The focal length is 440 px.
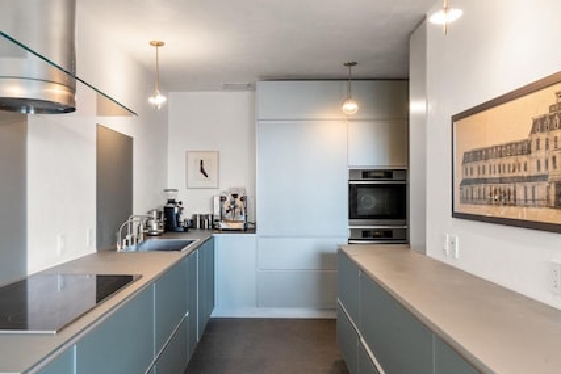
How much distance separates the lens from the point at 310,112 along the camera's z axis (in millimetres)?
4611

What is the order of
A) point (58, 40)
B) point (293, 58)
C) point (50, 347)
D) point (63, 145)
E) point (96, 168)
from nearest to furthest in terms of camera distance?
1. point (50, 347)
2. point (58, 40)
3. point (63, 145)
4. point (96, 168)
5. point (293, 58)

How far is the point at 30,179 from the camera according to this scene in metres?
2.13

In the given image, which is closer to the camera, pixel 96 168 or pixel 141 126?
pixel 96 168

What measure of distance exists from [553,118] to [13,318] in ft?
6.56

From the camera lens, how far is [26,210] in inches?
82.3

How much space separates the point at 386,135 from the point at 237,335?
248 centimetres

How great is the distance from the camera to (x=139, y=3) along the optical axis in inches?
107

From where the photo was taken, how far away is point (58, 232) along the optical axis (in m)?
2.43

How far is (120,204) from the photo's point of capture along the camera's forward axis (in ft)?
11.3

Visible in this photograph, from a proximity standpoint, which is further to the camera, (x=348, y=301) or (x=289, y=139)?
(x=289, y=139)

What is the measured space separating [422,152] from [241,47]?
167 centimetres

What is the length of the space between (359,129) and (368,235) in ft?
3.60

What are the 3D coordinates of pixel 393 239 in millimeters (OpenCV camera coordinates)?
(1154, 546, 4614)

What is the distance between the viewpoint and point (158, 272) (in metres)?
2.28

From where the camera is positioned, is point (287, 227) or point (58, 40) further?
point (287, 227)

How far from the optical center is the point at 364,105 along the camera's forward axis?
461cm

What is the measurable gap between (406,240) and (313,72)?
1957mm

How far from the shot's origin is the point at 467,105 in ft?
7.91

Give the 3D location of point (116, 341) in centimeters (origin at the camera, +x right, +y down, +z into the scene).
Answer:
(-62, 58, 161)

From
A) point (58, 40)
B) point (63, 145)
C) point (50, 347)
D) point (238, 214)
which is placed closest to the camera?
point (50, 347)

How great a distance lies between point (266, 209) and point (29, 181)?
269 centimetres

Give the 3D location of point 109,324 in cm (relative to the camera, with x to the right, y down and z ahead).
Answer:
(-62, 50, 155)
